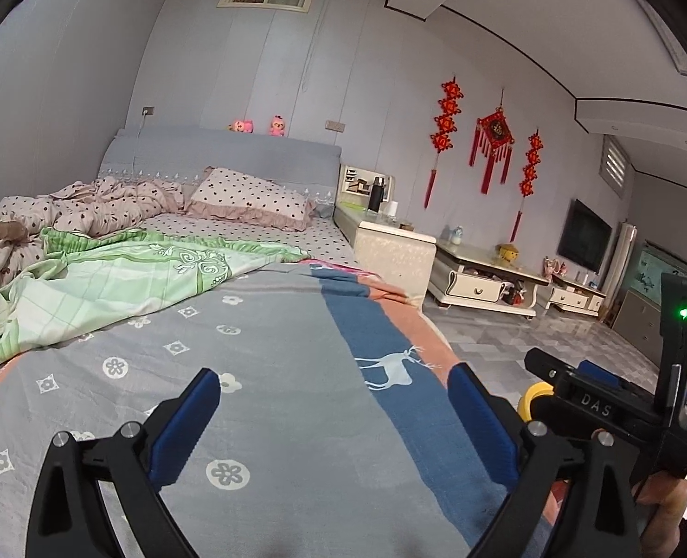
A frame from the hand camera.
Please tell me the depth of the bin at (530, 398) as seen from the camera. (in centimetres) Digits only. 41.0
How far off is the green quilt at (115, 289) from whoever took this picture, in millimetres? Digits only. 491
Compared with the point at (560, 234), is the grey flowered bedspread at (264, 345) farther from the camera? no
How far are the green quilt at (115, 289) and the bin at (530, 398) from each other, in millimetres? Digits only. 886
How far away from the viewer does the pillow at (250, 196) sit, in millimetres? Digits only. 1615
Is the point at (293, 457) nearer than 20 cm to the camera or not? no
